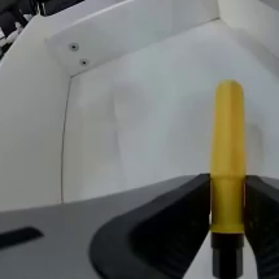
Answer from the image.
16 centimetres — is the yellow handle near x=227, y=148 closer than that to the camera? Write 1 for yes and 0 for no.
1
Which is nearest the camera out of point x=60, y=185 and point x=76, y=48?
point x=60, y=185
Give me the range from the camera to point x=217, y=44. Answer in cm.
23.6 centimetres
